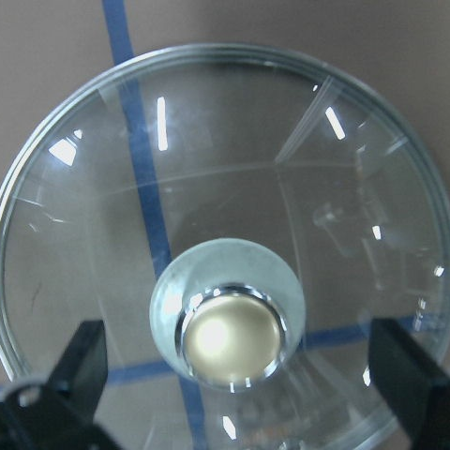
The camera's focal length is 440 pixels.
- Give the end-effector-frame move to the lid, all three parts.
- Right: 0.8 centimetres, then up: 5.4 centimetres, then forward: 7.5 centimetres.
